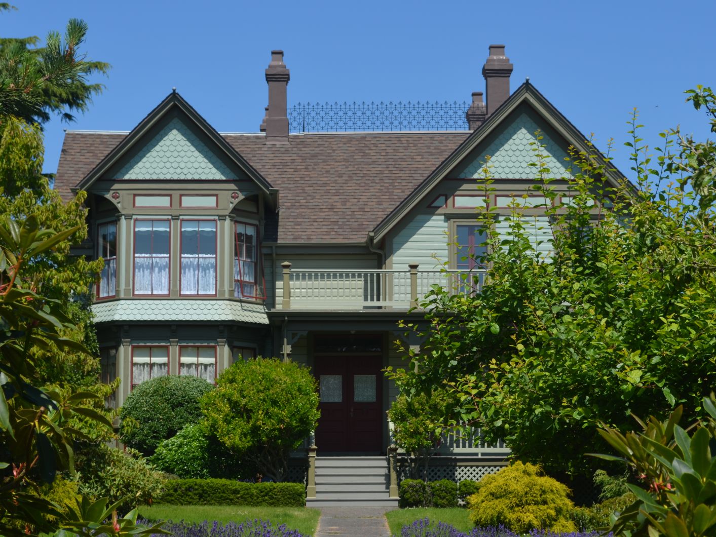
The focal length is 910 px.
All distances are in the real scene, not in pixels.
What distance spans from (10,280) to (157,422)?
17743mm

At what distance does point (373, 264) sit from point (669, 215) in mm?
16146

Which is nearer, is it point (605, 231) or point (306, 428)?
point (605, 231)

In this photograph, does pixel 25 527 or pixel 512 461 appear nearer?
pixel 25 527

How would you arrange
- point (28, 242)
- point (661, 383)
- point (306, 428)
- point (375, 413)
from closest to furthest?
point (28, 242)
point (661, 383)
point (306, 428)
point (375, 413)

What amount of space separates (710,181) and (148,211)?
1808cm

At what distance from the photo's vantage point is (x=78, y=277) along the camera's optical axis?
16.6 m

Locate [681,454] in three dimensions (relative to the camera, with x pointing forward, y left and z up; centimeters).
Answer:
(399, -141, -81)

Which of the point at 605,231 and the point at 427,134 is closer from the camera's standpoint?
the point at 605,231

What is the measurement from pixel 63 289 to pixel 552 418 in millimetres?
10837

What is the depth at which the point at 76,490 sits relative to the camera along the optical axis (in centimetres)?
1362

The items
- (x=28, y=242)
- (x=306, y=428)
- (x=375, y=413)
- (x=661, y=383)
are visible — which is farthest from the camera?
(x=375, y=413)

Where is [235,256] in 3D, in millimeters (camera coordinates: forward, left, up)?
(23272, 3134, 306)

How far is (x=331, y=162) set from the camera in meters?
26.9

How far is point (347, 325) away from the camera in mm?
22812

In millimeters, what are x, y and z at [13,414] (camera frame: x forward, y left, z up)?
(4010, 1528, -647)

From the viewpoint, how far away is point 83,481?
15.5 m

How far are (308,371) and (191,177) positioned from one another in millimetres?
5861

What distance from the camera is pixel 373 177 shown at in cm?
2650

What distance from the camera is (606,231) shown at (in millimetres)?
9842

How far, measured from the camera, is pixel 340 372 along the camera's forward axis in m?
24.9

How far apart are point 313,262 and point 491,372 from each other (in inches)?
619

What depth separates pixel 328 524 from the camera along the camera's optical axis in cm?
1741
